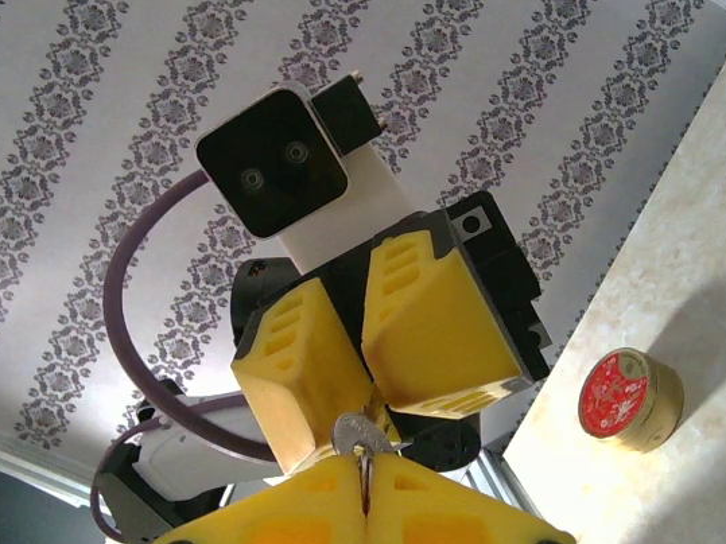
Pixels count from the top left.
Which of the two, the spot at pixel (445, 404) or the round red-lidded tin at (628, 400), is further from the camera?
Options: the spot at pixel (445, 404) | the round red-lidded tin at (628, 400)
the round red-lidded tin at (628, 400)
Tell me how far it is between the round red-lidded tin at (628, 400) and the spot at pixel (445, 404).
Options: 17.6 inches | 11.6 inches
17.6 inches
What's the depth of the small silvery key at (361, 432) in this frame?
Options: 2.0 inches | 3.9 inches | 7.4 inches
3.9 inches
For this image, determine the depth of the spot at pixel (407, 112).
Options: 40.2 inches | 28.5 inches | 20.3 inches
28.5 inches
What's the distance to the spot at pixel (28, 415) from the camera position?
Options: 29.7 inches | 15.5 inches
29.7 inches
